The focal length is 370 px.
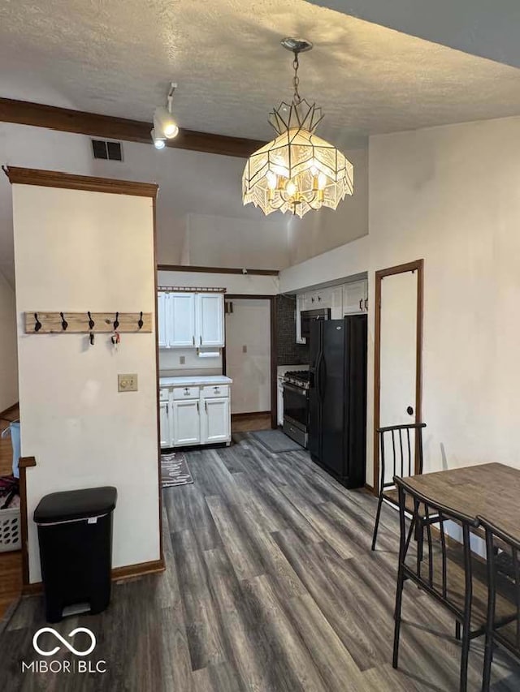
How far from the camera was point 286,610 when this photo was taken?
2.10 m

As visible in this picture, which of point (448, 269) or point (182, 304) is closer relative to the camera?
point (448, 269)

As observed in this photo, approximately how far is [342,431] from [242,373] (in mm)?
2655

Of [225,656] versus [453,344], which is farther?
[453,344]

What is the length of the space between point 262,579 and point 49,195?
2694 millimetres

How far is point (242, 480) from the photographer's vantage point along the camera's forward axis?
387 cm

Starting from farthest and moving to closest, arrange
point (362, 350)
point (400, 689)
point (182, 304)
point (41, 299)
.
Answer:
point (182, 304)
point (362, 350)
point (41, 299)
point (400, 689)

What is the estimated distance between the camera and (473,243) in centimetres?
247

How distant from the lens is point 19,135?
3.68 meters

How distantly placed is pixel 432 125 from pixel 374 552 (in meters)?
3.11

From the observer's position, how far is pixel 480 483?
1.98 meters

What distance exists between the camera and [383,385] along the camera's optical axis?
341 cm

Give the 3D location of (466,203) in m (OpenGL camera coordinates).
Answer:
(1.40, 0.97, -2.52)

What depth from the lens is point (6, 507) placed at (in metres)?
2.79

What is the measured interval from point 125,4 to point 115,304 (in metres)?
1.47

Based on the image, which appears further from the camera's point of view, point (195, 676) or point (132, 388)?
point (132, 388)

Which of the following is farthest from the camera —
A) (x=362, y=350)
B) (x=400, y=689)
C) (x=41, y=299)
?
(x=362, y=350)

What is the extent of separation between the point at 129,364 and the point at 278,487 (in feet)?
6.94

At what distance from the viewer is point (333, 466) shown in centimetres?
389

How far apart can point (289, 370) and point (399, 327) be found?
2903mm

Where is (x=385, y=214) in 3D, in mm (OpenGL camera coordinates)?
(1119, 1173, -3307)

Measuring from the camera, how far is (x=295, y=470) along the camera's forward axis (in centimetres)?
412

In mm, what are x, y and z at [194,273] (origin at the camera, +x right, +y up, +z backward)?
(-961, 1063, -5453)
